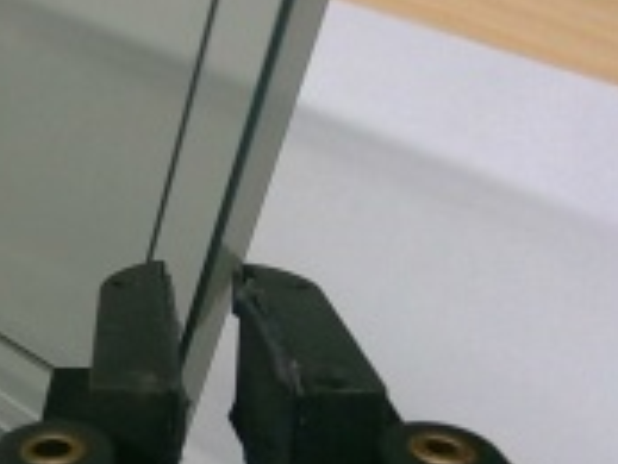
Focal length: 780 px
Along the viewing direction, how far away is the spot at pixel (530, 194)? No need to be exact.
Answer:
Approximately 22cm.
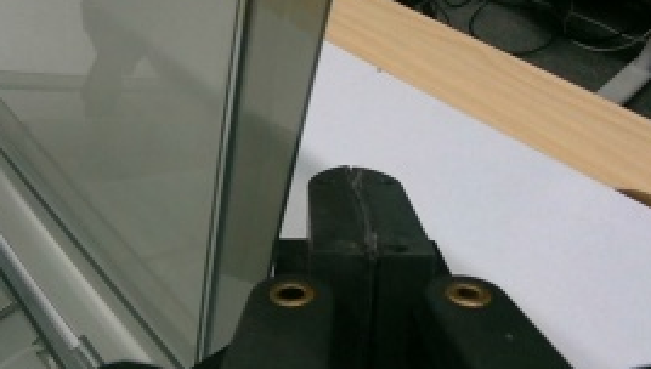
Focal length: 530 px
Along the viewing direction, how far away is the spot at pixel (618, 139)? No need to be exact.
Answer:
Approximately 30cm.
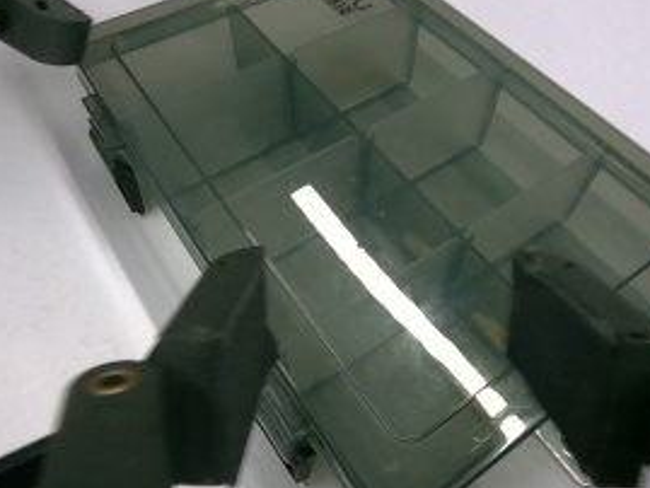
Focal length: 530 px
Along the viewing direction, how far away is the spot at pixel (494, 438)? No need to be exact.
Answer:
Approximately 12cm.
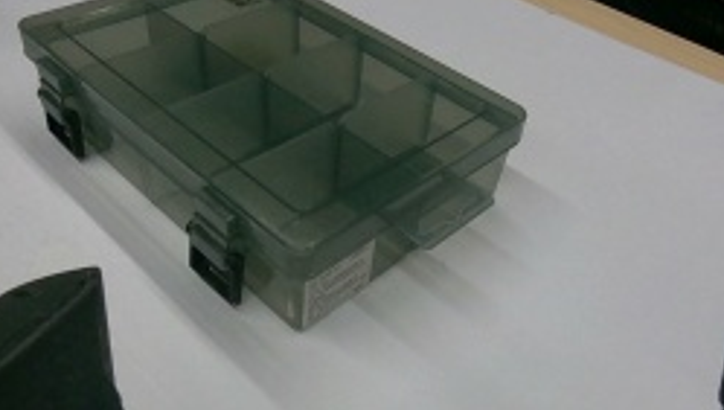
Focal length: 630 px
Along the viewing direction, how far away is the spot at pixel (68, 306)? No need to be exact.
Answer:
Approximately 8cm.
